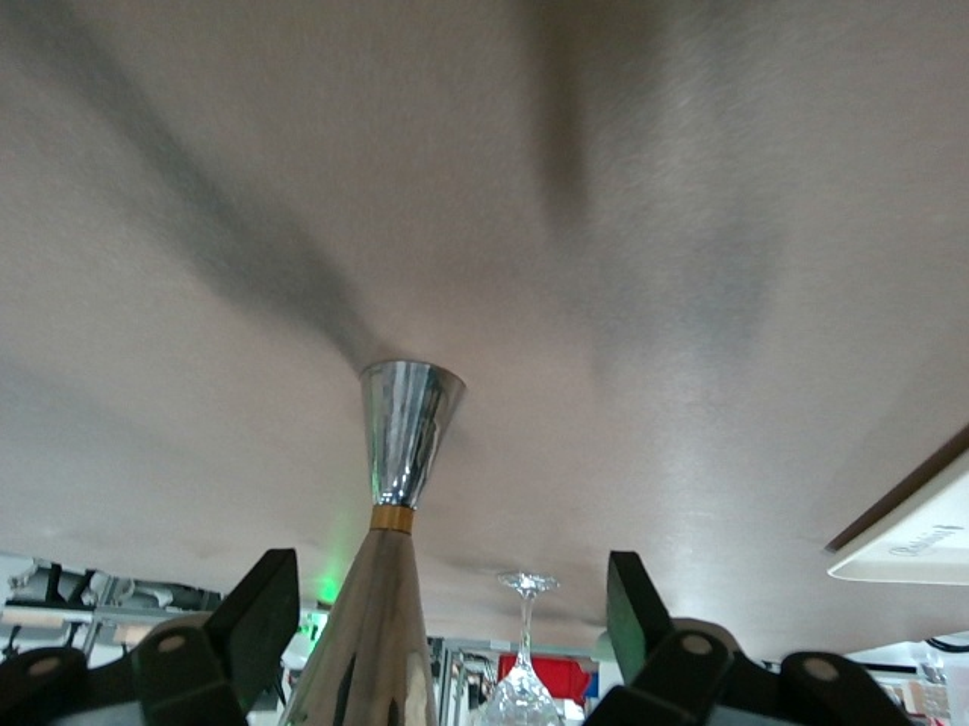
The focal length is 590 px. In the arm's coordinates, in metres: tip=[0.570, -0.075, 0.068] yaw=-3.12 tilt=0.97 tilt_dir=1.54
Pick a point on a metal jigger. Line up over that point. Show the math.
Metal jigger: pixel (365, 676)
Spot straight below the gripper: (472, 357)
Error right in the picture ≈ -0.023 m
Error up in the picture ≈ -0.008 m
Picture right, in the arm's axes = (cos(yaw), sin(yaw)) = (cos(-3.12), sin(-3.12)) = (-1.000, -0.022)
Picture up, in the arm's axes = (-sin(yaw), cos(yaw)) = (0.022, -1.000)
Move = error right × picture right + error up × picture up = -0.023 × (-1.000, -0.022) + (-0.008) × (0.022, -1.000) = (0.023, 0.009) m
New position = tip + move = (0.570, -0.075) + (0.023, 0.009) = (0.593, -0.066) m
Distance to move = √(0.023² + 0.009²) = 0.025 m
Already lined up (within 0.02 m)? 0.025 ≥ 0.02, so no
